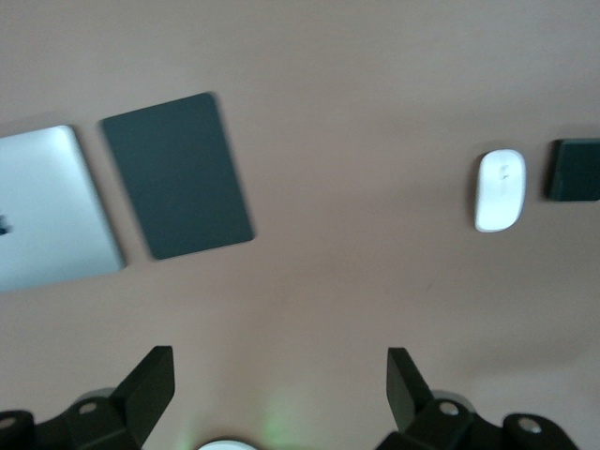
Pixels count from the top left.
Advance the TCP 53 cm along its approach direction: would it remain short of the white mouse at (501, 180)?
No.

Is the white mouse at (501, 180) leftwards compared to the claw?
No.

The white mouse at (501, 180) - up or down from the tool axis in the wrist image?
Up.

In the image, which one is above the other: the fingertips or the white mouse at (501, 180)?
The white mouse at (501, 180).

